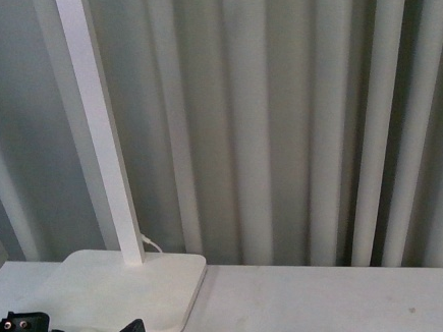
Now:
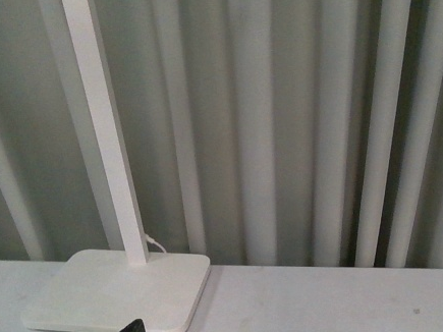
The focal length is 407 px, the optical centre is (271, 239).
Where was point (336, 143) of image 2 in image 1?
[332, 142]
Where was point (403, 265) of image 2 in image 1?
[399, 264]
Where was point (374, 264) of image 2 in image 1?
[370, 263]
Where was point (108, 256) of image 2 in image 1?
[104, 256]
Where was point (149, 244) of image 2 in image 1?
[145, 245]
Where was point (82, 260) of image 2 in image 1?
[78, 260]
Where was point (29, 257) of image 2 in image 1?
[25, 257]
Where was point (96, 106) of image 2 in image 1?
[91, 106]
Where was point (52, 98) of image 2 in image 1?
[47, 98]
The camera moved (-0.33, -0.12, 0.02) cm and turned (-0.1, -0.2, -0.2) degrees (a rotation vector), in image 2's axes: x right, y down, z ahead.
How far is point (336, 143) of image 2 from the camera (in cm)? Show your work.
Match in image 1: (332, 142)
Lens distortion: small
With the camera's turn undone = (332, 142) rotated by (0.1, 0.2, 0.2) degrees = (334, 141)
Parallax in x = 334 − 336 = -2 px, too small to triangulate
Depth ≈ 54.0 cm
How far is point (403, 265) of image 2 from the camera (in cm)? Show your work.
Match in image 1: (399, 264)
Lens distortion: small
With the camera's turn undone = (399, 264) rotated by (0.1, 0.2, 0.2) degrees = (400, 264)
Parallax in x = 400 − 403 = -3 px, too small to triangulate
Depth ≈ 62.2 cm
